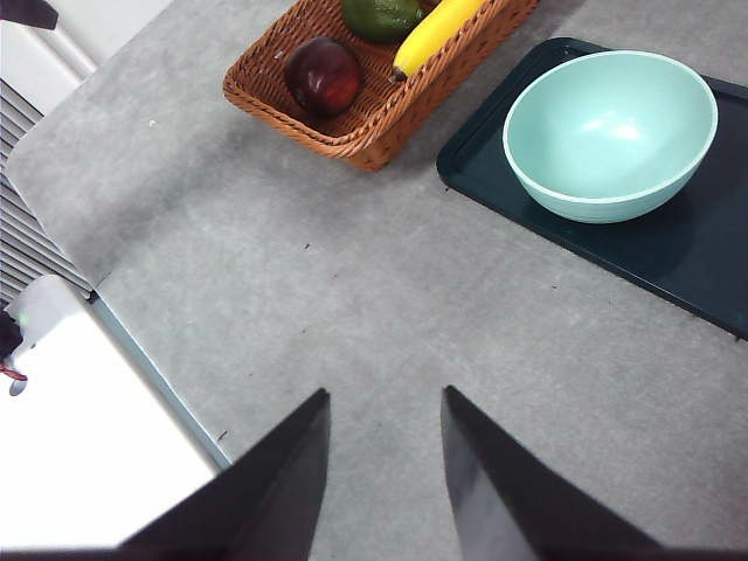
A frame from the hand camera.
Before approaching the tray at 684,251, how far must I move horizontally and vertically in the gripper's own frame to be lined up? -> Go 182mm to the right and 29mm down.
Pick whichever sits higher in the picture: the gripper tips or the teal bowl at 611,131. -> In the picture, the teal bowl at 611,131 appears higher than the gripper tips.
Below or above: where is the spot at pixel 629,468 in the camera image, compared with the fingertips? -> The spot at pixel 629,468 appears below the fingertips in the camera image.
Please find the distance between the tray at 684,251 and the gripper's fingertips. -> Close to 273mm.
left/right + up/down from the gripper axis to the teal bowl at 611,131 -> It's 160mm to the right and 34mm up.
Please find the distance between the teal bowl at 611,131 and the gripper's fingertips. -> Close to 324mm.
